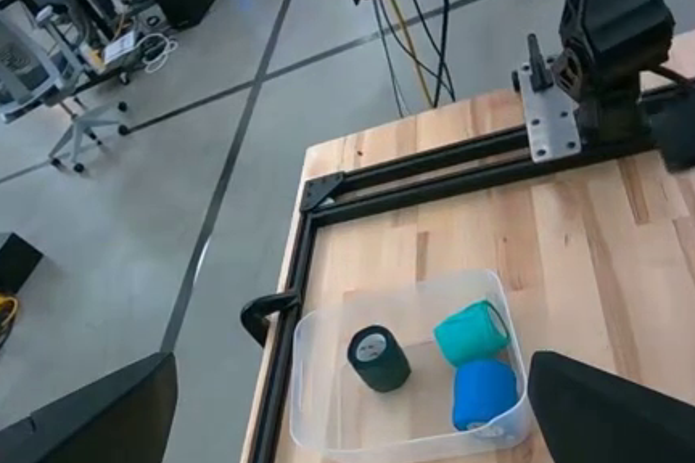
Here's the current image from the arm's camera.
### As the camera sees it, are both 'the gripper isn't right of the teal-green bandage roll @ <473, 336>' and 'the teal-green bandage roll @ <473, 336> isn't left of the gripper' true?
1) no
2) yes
2

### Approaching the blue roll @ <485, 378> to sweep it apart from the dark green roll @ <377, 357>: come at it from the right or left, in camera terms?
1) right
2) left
2

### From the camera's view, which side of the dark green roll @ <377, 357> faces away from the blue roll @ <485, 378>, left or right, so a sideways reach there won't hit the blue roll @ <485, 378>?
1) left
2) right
1

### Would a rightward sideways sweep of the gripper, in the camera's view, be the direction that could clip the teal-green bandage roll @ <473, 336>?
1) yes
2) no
1

